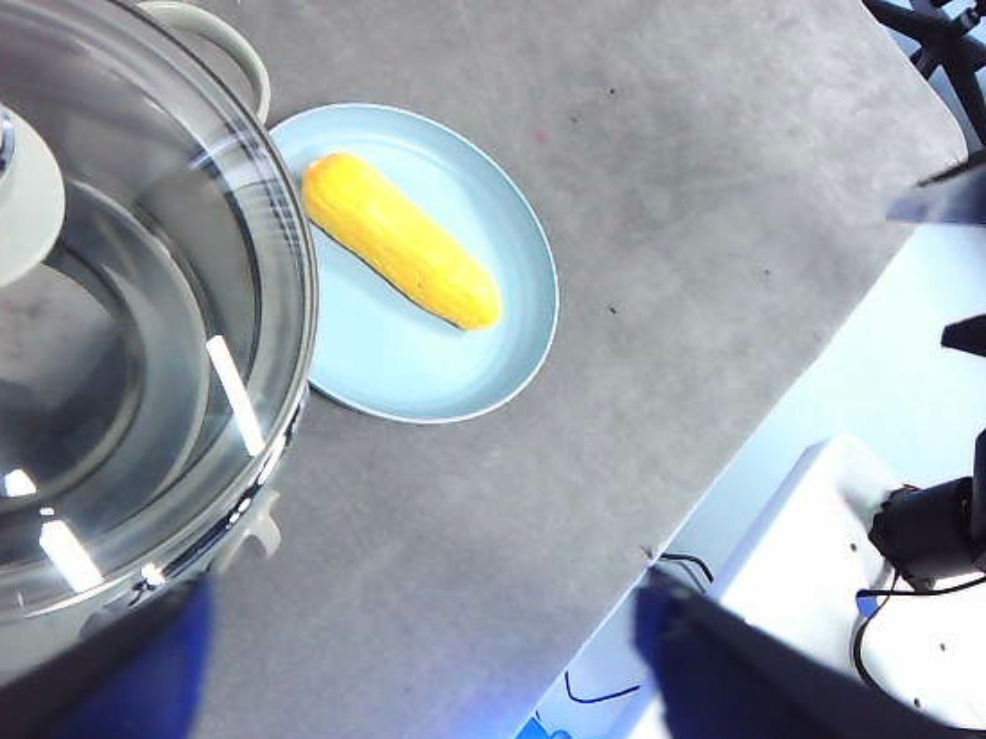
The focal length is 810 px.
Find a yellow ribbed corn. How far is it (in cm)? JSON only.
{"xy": [359, 207], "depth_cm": 44.6}
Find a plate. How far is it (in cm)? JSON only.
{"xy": [389, 359], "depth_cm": 46.1}
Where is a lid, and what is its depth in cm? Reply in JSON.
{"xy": [76, 348], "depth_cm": 34.5}
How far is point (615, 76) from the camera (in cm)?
61.8
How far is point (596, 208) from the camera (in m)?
0.566
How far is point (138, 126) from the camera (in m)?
0.330
